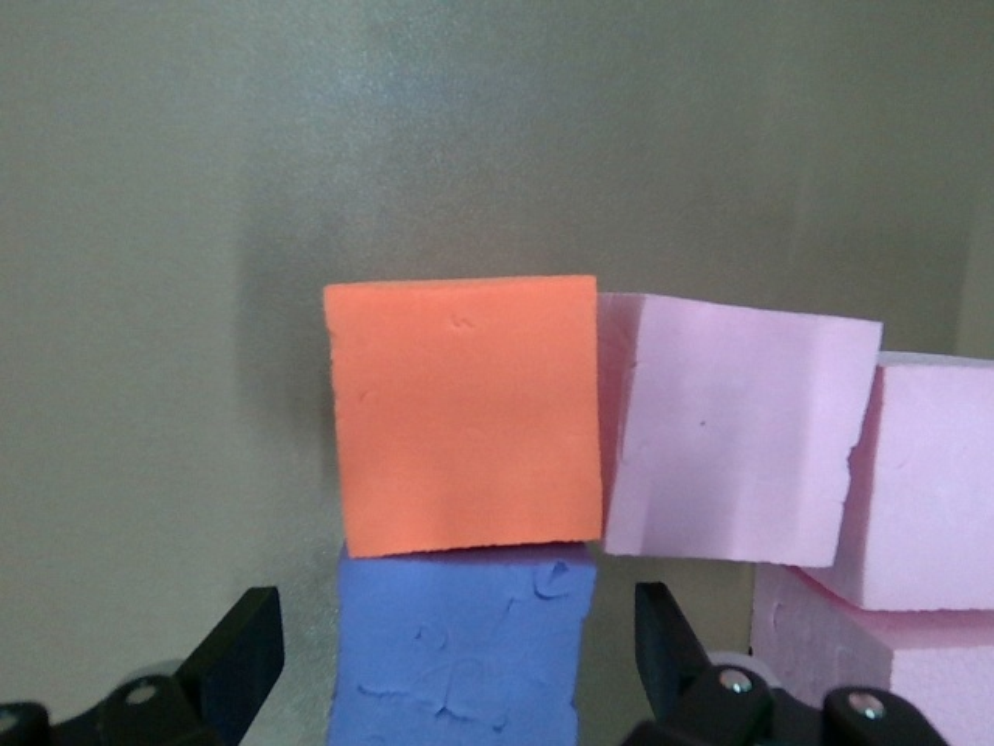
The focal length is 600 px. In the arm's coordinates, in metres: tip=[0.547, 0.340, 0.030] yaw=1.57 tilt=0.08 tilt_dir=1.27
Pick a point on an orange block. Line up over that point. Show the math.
Orange block: at (465, 412)
Going straight down, the gripper lands at: (460, 594)
Error right in the picture ≈ 0.002 m
Error up in the picture ≈ 0.055 m
Picture right, in the arm's axes = (cos(yaw), sin(yaw)) = (cos(1.57), sin(1.57)) = (0.001, 1.000)
Picture up, in the arm's axes = (-sin(yaw), cos(yaw)) = (-1.000, 0.001)
Move = error right · picture right + error up · picture up = 0.002 · (0.001, 1.000) + 0.055 · (-1.000, 0.001) = (-0.055, 0.002) m
Goal = tip + move = (0.547, 0.340) + (-0.055, 0.002) = (0.492, 0.342) m
Length of the move = √((-0.055)² + 0.002²) = 0.055 m
Lined up before the move (within 0.02 m)? 0.055 ≥ 0.02, so no
